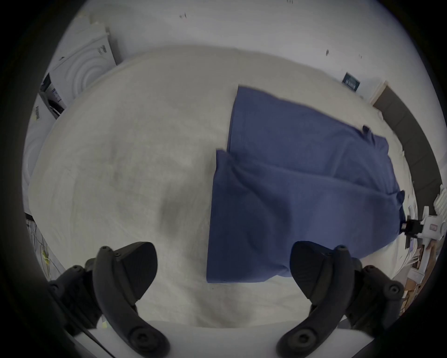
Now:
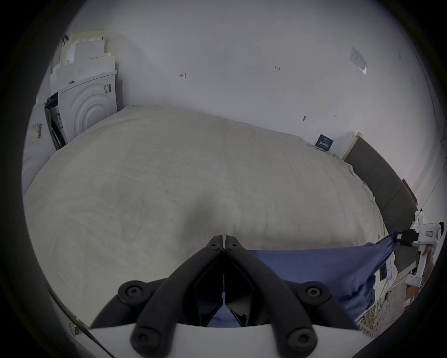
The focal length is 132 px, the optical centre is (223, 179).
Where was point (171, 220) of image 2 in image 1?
[173, 126]
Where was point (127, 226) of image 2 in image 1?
[119, 145]
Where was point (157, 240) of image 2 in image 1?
[152, 152]
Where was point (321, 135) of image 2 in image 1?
[347, 74]
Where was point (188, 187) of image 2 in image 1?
[197, 92]
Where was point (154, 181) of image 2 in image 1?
[155, 95]
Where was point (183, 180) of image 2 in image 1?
[190, 88]
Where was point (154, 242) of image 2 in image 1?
[149, 154]
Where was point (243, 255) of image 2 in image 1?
on the gripper
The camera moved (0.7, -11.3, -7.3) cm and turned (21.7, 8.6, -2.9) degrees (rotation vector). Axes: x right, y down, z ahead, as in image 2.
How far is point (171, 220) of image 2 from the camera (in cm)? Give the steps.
Match in image 1: (173, 126)
Lens distortion: too large to triangulate
Estimated depth ≈ 28.2 cm
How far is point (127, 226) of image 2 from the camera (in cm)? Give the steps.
Match in image 1: (119, 145)
Lens distortion: too large to triangulate
Estimated depth ≈ 24.0 cm
